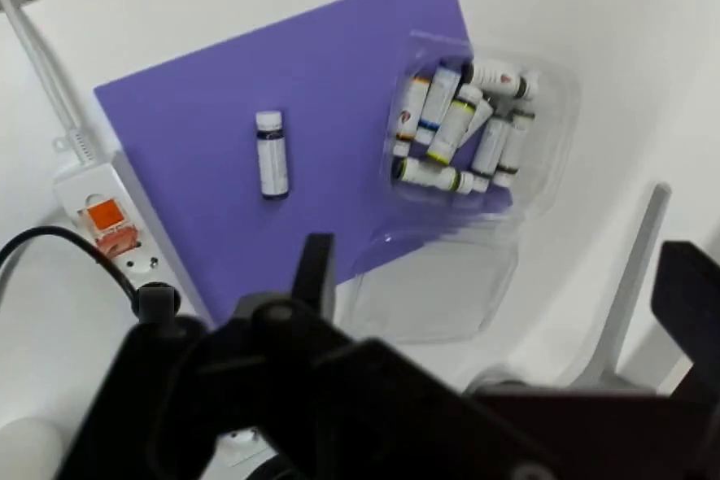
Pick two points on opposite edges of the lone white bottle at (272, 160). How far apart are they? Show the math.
Actual size ≈ 7.8 cm
Endpoints: (268, 110), (276, 199)
Apparent size = √((276 - 268)² + (199 - 110)²) = 89 px
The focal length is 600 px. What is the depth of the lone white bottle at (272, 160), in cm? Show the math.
Distance = focal length × actual size / apparent size = 600 × 7.8 / 89 = 52.6 cm
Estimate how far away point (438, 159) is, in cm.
54.5
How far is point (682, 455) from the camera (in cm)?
8.4
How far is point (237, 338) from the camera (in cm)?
11.4
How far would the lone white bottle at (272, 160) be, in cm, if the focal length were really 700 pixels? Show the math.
Distance = focal length × actual size / apparent size = 700 × 7.8 / 89 = 61.3 cm
